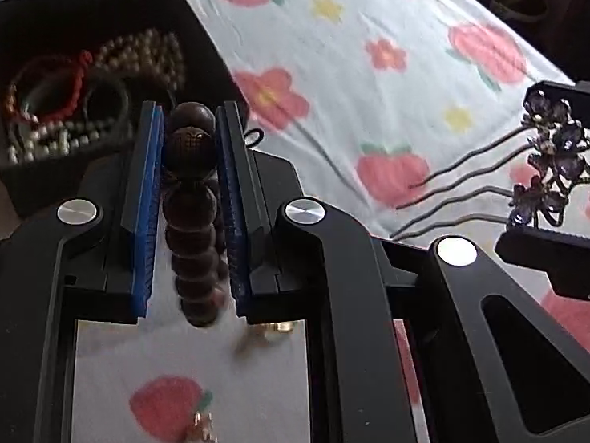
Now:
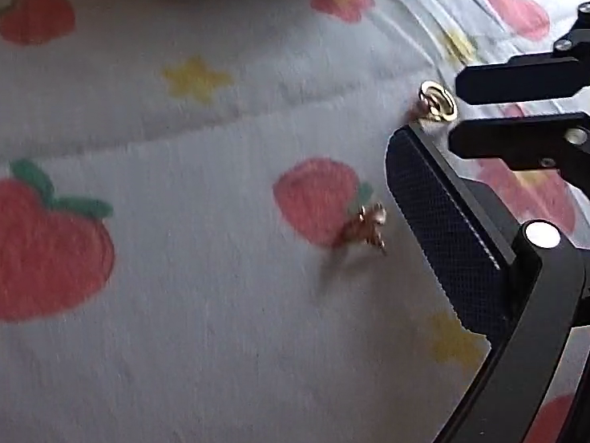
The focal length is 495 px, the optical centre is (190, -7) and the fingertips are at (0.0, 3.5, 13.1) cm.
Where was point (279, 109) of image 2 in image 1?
[134, 338]
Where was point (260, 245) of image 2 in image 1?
out of view
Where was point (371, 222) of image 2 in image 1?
[205, 428]
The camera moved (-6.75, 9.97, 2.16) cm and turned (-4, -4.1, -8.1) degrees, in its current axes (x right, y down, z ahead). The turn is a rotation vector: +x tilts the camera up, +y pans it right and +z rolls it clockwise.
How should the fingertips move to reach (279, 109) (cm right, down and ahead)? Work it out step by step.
Match in image 1: (134, 338)
Lens distortion: too large to triangulate
Depth ≈ 18.1 cm
Right of the camera ≈ 3.4 cm
Down from the camera ≈ 4.4 cm
Offset = (right, down, depth) − fingertips = (3.4, 4.4, 18.1) − (0.0, 3.5, 13.1) = (3.4, 0.9, 5.0) cm
Between the fingers? no
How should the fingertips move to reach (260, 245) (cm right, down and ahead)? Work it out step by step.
Match in image 1: out of view, so can't triangulate
Depth ≈ 13.9 cm
Right of the camera ≈ 2.2 cm
Down from the camera ≈ 7.8 cm
Offset = (right, down, depth) − fingertips = (2.2, 7.8, 13.9) − (0.0, 3.5, 13.1) = (2.2, 4.3, 0.8) cm
Between the fingers? no
